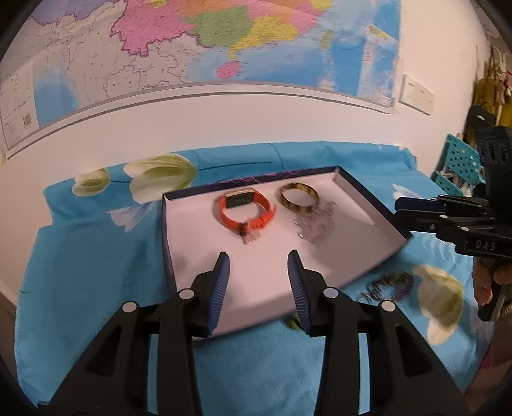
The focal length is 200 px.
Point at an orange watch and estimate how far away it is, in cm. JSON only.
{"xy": [248, 230], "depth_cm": 22.4}
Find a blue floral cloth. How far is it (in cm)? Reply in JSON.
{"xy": [98, 257], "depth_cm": 17.9}
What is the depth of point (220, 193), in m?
0.27
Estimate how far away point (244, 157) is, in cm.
32.8
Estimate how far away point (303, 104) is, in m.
0.32
